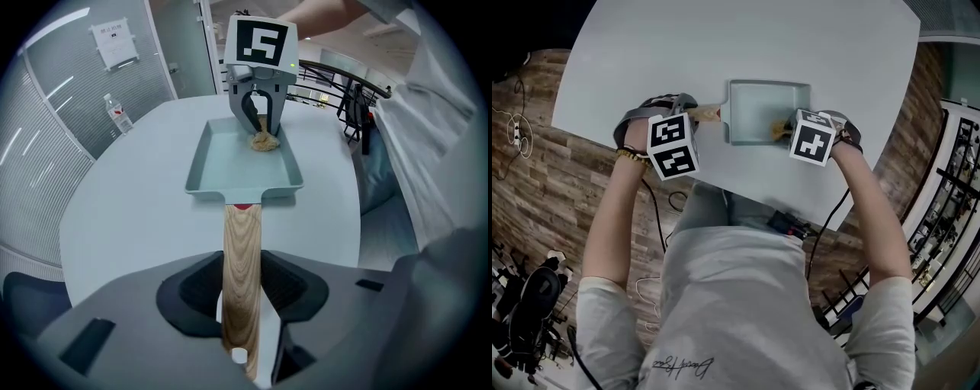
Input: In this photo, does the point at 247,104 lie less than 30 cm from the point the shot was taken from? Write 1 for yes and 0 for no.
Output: 1
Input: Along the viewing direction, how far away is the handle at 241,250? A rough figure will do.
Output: 10 cm
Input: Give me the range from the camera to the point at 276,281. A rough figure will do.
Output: 7 cm
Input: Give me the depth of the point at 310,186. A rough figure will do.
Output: 17 cm
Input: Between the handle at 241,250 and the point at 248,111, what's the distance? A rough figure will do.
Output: 22 cm
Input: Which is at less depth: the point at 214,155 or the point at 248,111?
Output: The point at 248,111
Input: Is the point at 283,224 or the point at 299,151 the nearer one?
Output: The point at 283,224
